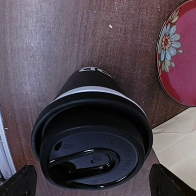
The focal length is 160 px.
depth of pixel x=101, y=70 relative to the lid at x=92, y=187, how much more
In centimeters, please.
=> 8.0 centimetres.
Determine the distance from the lid at x=92, y=187 to pixel x=41, y=27. In centimeters, please.
=> 17.9 centimetres.
What's the length of the vector from pixel x=176, y=178 to pixel x=185, y=140? In centimeters, please.
=> 14.2 centimetres.
